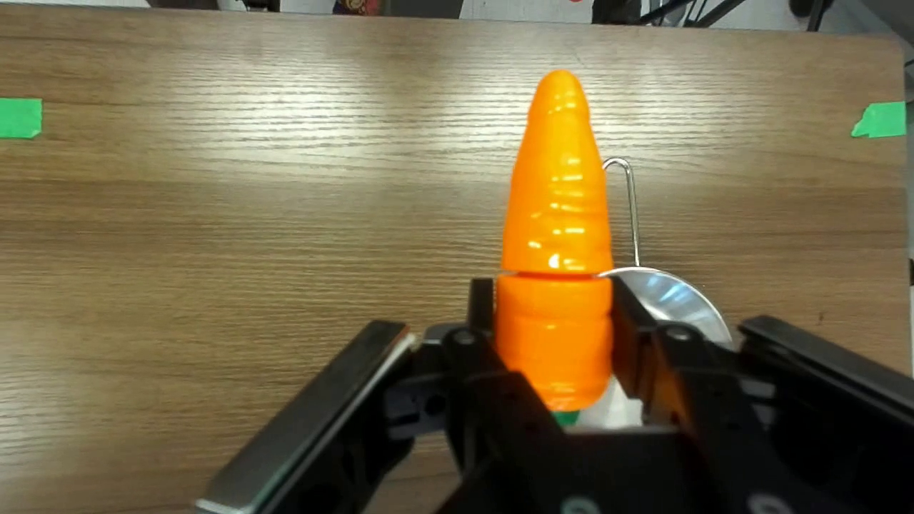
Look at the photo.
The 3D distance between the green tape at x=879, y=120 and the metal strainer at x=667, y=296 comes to 0.209 m.
